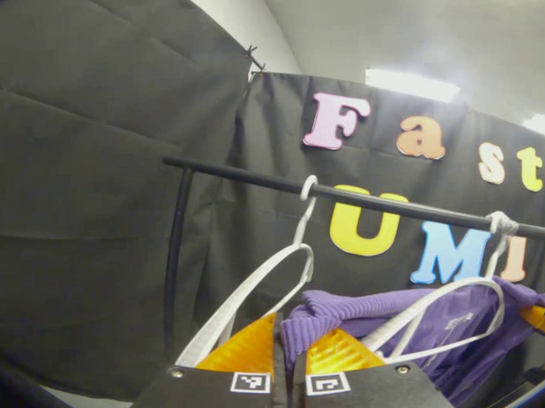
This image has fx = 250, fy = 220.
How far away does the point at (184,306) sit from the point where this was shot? I'd estimate 92.8 centimeters.
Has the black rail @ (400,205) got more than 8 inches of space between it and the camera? yep
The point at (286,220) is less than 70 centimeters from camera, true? nope
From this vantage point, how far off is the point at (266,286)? Its depth is about 92.1 centimeters.
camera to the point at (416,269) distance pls 87.1 centimeters or so.
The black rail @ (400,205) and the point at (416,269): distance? Close to 80.4 centimeters.
